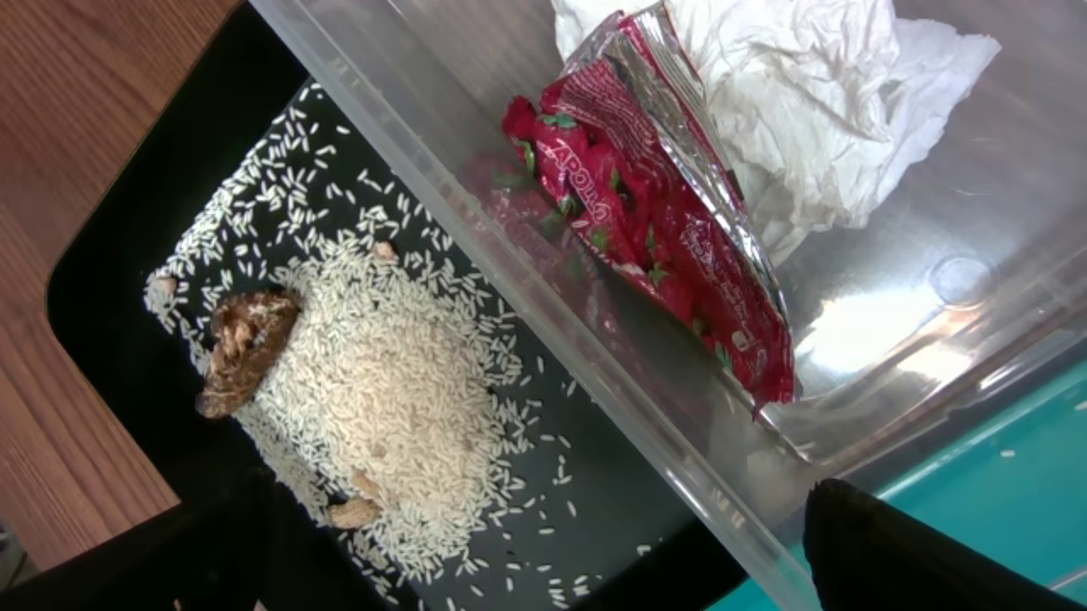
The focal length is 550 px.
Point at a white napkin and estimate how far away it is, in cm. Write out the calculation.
Pixel: (839, 78)
Endpoints: (721, 133), (971, 35)
Apparent size = sqrt((971 - 721)^2 + (133 - 35)^2) = 269 px
Actual size ≈ 7.7 cm
Distance = focal length * actual size / apparent size = 550 * 7.7 / 269 = 15.7 cm
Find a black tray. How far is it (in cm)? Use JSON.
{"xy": [247, 77], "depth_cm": 22.3}
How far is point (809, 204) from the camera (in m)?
0.169
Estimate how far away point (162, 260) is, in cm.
27.0
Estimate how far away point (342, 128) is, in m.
0.239
